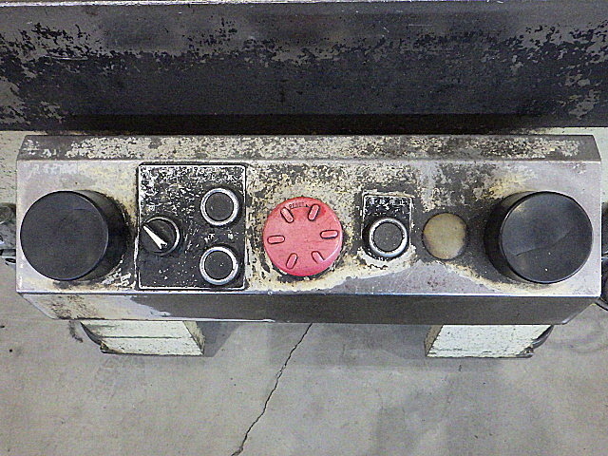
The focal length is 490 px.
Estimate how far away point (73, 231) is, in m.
0.38
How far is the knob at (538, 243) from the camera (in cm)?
39.0
